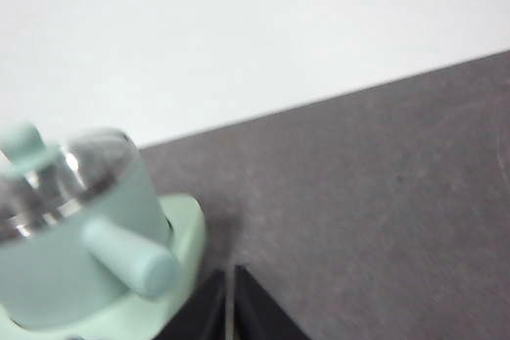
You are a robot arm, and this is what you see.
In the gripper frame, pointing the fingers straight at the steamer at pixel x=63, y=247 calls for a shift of 114 millimetres left and 85 millimetres down.
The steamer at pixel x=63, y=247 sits 218 millimetres from the gripper's fingertips.
